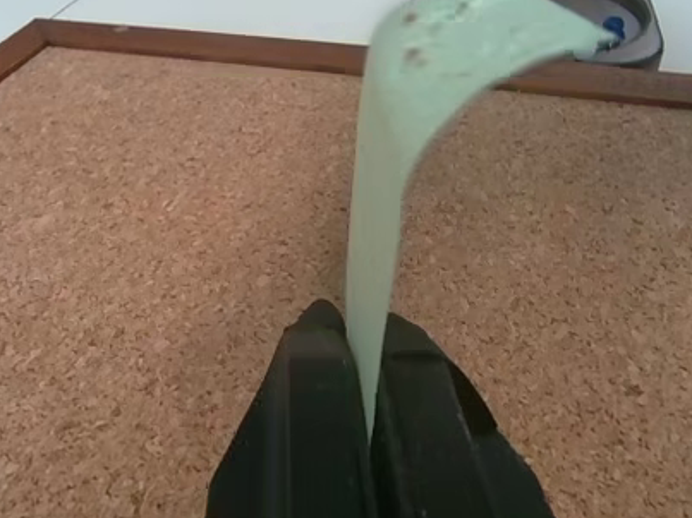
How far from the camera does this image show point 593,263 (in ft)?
0.51

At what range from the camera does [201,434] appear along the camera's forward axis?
0.399ft

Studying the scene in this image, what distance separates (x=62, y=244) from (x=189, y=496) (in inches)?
3.14

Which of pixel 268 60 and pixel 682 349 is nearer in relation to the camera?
pixel 682 349

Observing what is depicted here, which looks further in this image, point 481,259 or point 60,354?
point 481,259

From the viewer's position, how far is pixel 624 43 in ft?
0.79

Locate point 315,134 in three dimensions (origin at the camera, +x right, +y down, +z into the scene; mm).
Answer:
(-9, -36, 199)

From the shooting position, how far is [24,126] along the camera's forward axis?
0.677 ft

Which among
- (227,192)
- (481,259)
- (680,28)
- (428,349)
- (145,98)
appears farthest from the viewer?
(680,28)

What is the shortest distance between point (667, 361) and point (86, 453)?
111 mm

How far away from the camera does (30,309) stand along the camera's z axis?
146 millimetres

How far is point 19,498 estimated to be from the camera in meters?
0.11

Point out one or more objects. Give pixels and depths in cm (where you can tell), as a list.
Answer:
- green note (402,150)
- tray (634,19): 25.9 cm

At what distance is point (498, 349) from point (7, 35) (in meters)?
0.25

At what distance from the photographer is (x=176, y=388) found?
0.13 metres

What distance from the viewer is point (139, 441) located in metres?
0.12

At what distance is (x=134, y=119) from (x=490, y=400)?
14.2 centimetres

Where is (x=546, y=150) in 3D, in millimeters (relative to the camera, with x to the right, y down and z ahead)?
(54, -30, 191)
